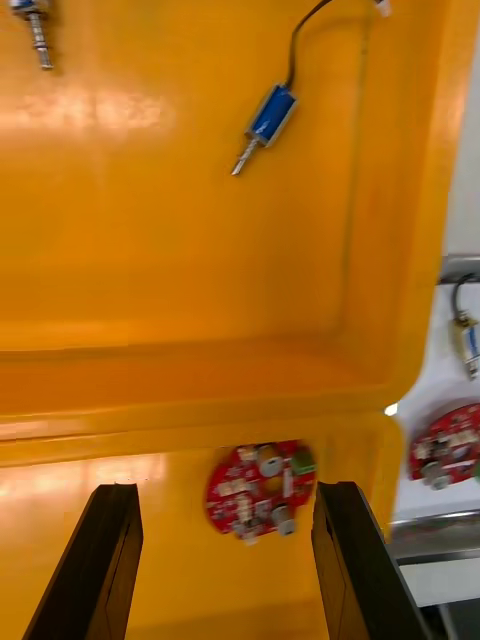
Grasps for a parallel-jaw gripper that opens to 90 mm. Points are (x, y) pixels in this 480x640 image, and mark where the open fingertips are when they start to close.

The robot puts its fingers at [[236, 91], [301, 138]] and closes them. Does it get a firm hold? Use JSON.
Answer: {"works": true}

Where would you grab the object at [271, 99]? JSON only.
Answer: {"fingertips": [[230, 115], [285, 153]]}

